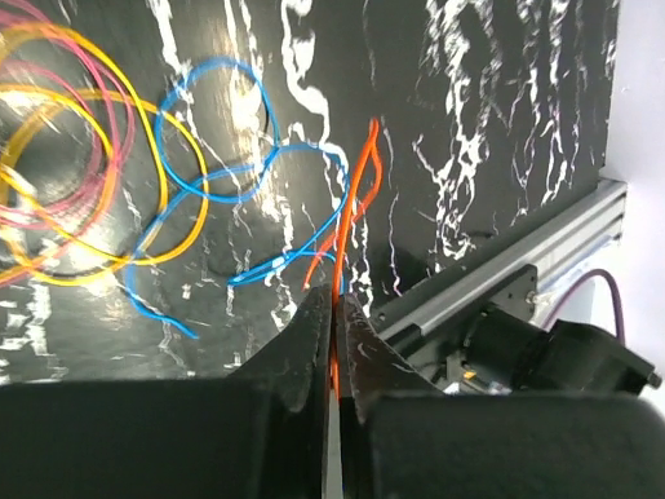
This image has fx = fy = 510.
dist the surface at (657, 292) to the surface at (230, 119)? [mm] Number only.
640
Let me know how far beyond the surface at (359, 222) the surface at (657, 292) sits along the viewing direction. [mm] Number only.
302
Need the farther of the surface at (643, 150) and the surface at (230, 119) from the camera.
surface at (643, 150)
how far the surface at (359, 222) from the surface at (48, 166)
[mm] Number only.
200
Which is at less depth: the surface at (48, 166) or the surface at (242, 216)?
surface at (48, 166)
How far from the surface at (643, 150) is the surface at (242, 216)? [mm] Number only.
532
